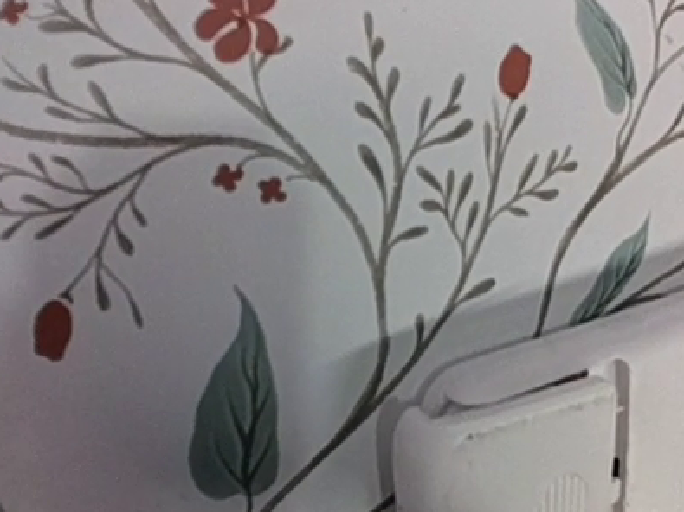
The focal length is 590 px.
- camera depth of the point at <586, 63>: 10cm.
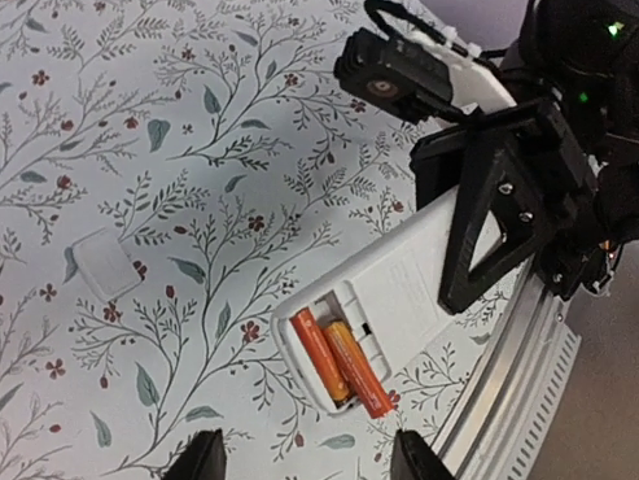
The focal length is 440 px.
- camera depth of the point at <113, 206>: 31cm.
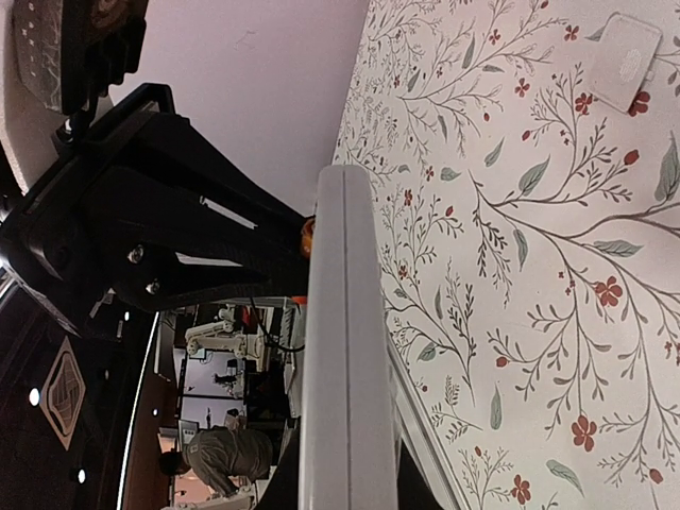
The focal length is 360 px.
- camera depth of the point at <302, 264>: 12cm.
